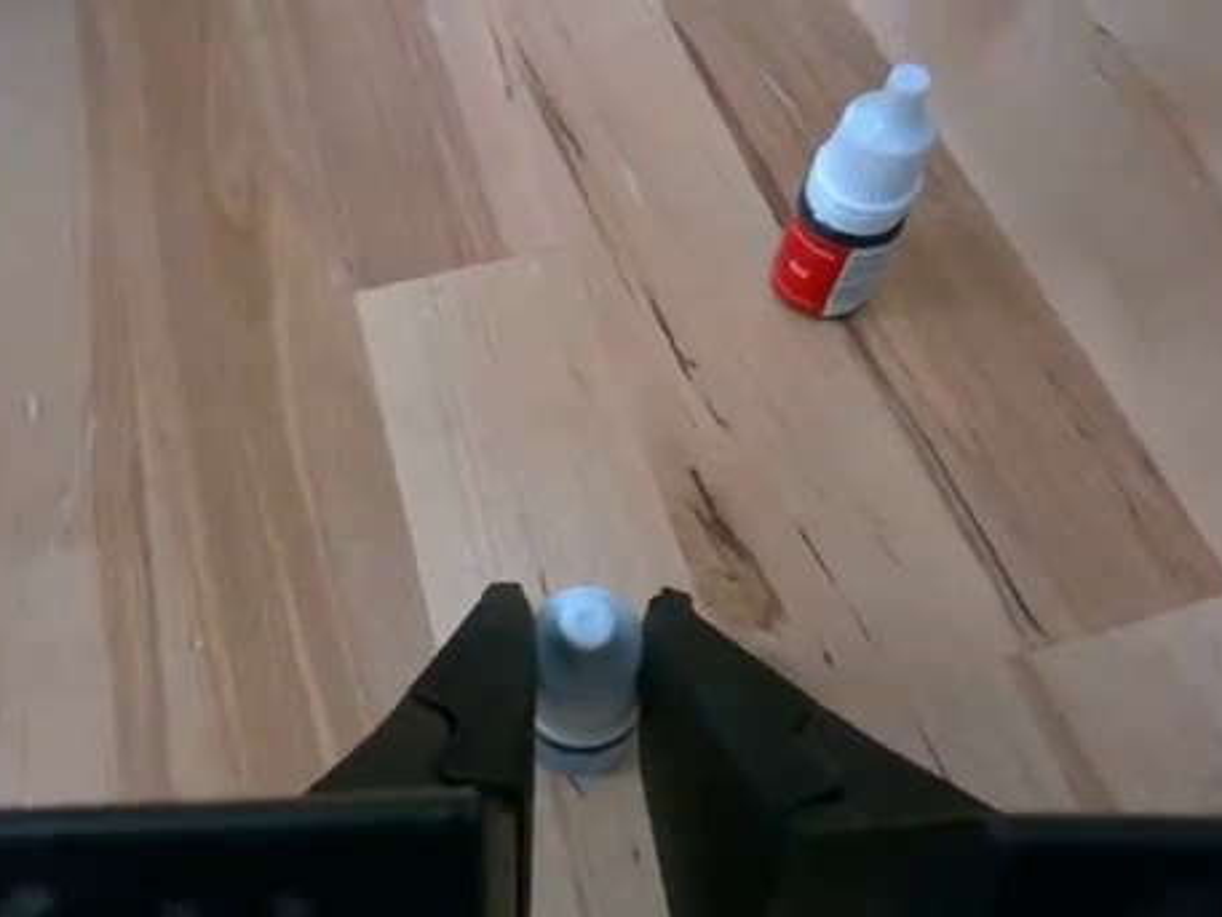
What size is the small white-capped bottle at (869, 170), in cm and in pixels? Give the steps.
Physical size ≈ 4.6 cm
Opposite edges: (803, 312), (919, 65)
Apparent size = √((919 − 803)² + (312 − 65)²) = 273 px
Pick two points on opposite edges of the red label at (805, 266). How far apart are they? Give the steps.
Physical size ≈ 1.2 cm
Opposite edges: (780, 254), (837, 283)
Apparent size = √((837 − 780)² + (283 − 254)²) = 64 px
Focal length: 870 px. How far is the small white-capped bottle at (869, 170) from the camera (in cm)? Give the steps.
Distance from the camera = focal length × physical size ÷ apparent size = 870 × 4.6 ÷ 273 = 14.7 cm
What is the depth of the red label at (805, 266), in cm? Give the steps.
Distance from the camera = focal length × physical size ÷ apparent size = 870 × 1.2 ÷ 64 = 16.3 cm
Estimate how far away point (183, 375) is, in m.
0.163
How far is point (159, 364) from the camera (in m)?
0.164
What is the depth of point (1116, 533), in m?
0.148
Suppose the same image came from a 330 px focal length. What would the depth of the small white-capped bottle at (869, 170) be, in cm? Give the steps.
Distance from the camera = focal length × physical size ÷ apparent size = 330 × 4.6 ÷ 273 = 5.6 cm
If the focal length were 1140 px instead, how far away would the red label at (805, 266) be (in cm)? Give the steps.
Distance from the camera = focal length × physical size ÷ apparent size = 1140 × 1.2 ÷ 64 = 21.4 cm
